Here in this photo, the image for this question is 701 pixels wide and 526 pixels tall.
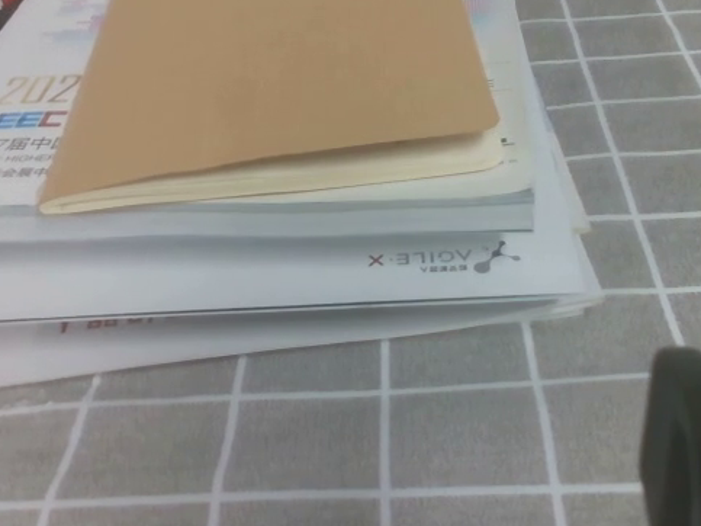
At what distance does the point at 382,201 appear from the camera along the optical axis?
0.263 metres

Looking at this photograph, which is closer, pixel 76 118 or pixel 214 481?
pixel 214 481

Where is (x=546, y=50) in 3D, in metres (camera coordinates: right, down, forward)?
(0.095, -0.104, 0.423)

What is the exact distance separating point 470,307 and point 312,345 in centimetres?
5.5

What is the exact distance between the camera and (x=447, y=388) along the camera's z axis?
0.278 metres

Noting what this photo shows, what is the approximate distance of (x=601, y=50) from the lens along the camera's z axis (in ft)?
1.371

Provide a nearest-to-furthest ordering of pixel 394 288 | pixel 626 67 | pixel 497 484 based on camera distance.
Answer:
pixel 497 484
pixel 394 288
pixel 626 67

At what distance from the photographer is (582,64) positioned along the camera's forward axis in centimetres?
41.0

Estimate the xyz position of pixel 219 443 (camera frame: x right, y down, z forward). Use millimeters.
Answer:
(-40, 55, 272)

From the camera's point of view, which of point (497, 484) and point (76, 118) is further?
point (76, 118)

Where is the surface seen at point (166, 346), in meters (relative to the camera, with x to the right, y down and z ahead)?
(-0.063, 0.028, 0.303)

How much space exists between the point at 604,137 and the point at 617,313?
0.102 meters

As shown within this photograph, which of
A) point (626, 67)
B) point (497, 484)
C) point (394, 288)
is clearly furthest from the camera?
point (626, 67)

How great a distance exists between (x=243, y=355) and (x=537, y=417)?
0.100m

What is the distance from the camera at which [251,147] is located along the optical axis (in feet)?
0.887

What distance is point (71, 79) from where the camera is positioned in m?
0.320

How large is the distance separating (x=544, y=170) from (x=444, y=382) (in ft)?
0.308

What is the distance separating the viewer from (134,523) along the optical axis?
0.255m

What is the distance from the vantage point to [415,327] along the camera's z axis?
0.972 ft

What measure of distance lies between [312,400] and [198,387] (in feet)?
0.128

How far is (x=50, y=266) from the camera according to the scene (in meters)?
0.295

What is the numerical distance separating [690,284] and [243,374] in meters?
0.155

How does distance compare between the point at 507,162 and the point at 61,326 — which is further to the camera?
the point at 61,326
